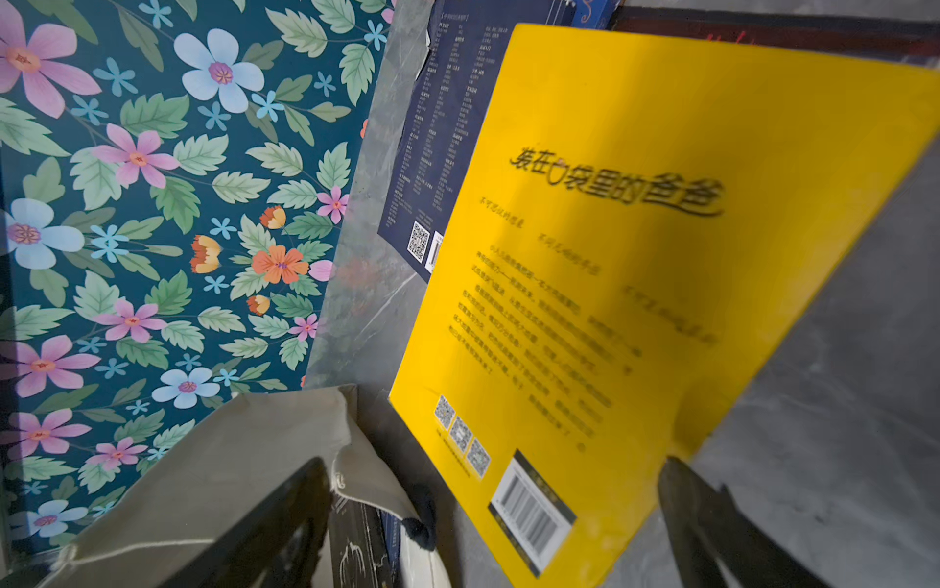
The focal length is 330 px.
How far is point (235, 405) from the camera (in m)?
0.356
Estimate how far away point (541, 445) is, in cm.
13.4
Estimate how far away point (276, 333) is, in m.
0.631
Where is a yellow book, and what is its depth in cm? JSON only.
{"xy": [680, 176], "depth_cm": 10.5}
